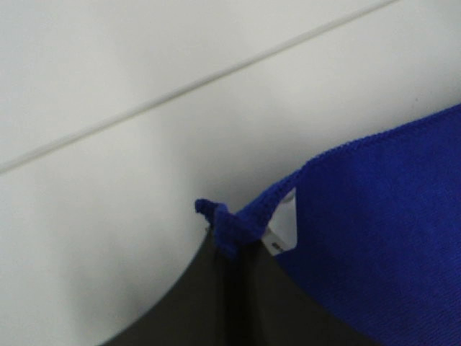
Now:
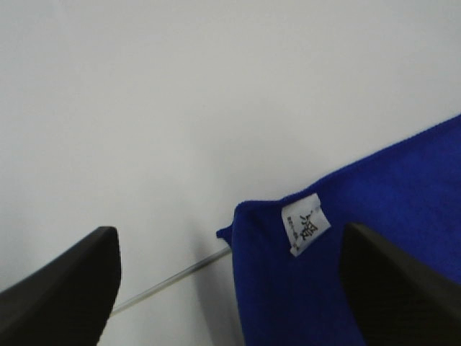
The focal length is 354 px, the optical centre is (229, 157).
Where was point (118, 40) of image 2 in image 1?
out of view
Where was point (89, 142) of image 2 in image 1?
out of view
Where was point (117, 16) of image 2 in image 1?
out of view
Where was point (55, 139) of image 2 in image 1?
out of view
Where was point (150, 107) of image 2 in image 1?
out of view
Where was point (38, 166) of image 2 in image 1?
out of view
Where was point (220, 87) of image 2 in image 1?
out of view
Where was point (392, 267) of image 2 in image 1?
on the gripper
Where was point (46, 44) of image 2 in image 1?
out of view
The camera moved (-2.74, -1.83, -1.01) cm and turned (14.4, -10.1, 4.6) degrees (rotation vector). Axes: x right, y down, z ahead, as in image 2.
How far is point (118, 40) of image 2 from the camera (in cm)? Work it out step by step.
In image 1: out of view, so can't triangulate
Depth: about 36.3 cm
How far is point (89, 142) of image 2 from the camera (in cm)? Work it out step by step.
In image 1: out of view, so can't triangulate
Depth: about 29.1 cm
